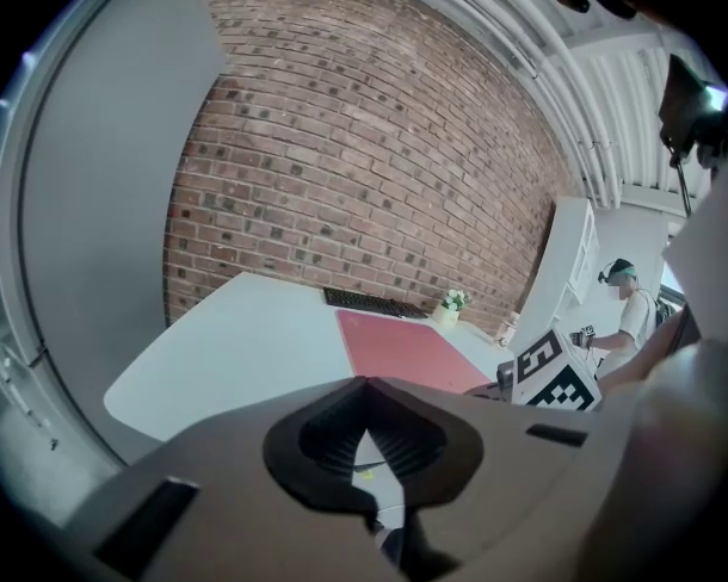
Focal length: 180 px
From where the camera is, is pixel x=409, y=231 the more distant one compared to pixel x=228, y=370? Return a boolean.
True
From where the camera is, is pixel x=419, y=259 the more distant one compared to pixel x=234, y=251? Return a boolean.
True
From where the camera is, is pixel x=261, y=327 the more distant one compared to pixel x=406, y=191? Return a boolean.
False
distance from pixel x=228, y=370 to pixel x=234, y=251?
0.522 meters
Please tell me the depth of pixel x=314, y=315 as seen from the camera.
0.482 meters
